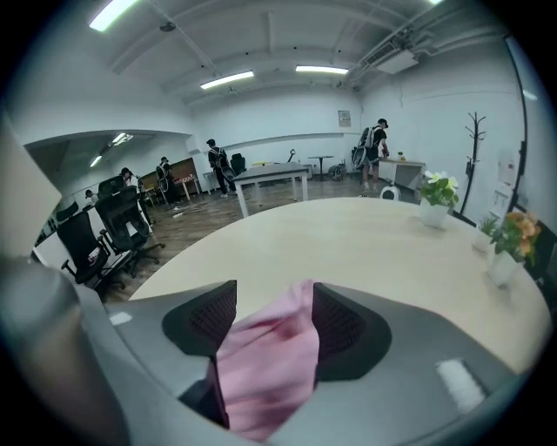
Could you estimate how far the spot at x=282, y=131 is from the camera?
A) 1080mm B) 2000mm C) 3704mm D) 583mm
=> C)
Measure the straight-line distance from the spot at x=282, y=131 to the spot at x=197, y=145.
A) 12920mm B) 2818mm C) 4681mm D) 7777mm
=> B)
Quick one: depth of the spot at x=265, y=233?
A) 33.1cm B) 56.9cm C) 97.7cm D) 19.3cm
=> A)
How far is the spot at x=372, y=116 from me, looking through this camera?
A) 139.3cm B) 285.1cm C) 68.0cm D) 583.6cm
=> B)
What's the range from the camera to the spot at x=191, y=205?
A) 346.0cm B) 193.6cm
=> A)
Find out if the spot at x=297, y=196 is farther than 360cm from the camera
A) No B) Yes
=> A)
